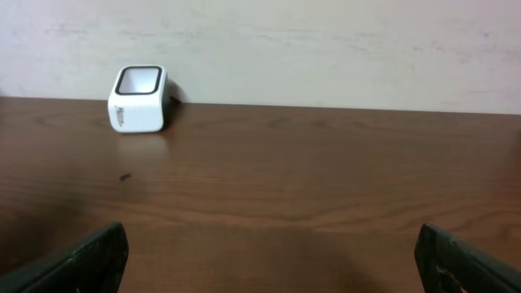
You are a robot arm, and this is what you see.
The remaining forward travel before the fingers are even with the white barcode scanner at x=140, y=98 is 38.9 cm.
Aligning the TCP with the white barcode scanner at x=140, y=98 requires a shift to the left.
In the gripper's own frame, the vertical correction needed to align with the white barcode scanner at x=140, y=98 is 5.6 cm down.
